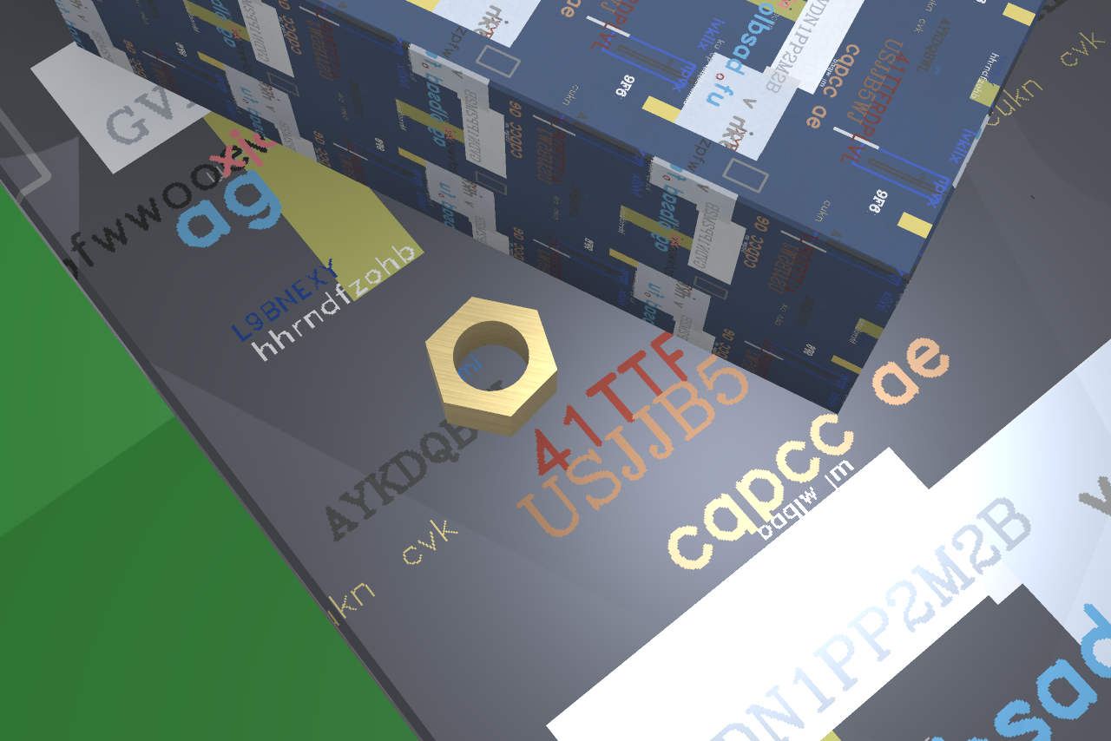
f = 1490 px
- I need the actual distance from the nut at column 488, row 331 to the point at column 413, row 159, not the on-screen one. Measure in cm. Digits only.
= 4.1
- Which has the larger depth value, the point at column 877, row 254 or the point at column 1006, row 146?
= point at column 1006, row 146
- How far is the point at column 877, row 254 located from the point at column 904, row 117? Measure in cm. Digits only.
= 3.0
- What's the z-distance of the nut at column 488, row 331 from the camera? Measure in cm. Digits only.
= 33.2
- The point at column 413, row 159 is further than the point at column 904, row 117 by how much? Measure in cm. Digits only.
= 4.7
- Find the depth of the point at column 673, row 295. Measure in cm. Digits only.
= 32.2
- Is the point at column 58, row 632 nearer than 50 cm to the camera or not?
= Nope.
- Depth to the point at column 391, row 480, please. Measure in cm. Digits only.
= 32.8
